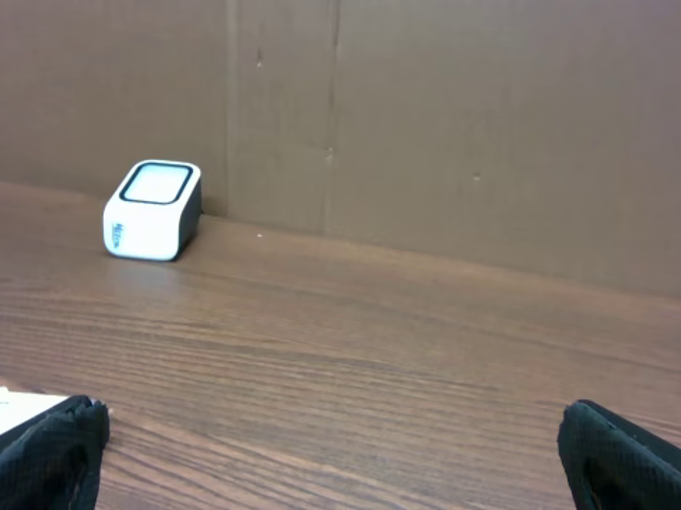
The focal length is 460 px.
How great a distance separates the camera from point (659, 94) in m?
0.503

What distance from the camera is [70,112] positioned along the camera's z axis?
2.278ft

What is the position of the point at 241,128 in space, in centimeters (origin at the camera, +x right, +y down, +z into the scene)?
(-13.6, -17.5, 63.5)

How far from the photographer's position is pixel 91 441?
0.288 feet

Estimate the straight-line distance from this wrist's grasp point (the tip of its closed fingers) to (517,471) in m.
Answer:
0.281

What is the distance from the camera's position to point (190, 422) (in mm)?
332

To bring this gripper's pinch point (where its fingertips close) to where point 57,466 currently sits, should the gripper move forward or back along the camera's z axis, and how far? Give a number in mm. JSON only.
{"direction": "back", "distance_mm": 18}

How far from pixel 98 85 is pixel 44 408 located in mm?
541

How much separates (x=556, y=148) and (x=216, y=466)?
50.0 cm

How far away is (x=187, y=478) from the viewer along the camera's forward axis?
291mm

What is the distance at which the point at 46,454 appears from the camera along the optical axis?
0.074m

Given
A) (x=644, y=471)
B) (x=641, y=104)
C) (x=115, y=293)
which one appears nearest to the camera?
(x=644, y=471)

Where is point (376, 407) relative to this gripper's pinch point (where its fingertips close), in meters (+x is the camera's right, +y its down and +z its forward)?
(0.029, 0.086, 0.269)

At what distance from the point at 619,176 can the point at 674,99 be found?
0.315 ft

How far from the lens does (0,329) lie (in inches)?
16.09

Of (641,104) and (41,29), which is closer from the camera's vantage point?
(641,104)

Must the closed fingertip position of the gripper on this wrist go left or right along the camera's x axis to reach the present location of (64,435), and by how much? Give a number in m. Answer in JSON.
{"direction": "left", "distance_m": 0.047}

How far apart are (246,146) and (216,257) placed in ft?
0.561

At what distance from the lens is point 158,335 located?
0.423m

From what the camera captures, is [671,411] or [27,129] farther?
[27,129]

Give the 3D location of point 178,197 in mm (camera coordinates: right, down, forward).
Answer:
(-195, -69, 553)

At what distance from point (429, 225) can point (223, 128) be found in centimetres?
31.6

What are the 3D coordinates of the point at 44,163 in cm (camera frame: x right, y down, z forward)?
(-48.1, -14.9, 74.5)

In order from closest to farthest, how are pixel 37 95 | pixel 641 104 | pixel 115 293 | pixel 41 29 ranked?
pixel 115 293 < pixel 641 104 < pixel 41 29 < pixel 37 95

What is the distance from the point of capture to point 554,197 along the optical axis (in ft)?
1.881

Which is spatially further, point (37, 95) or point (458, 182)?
point (37, 95)

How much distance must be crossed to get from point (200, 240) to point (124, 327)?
0.209 m
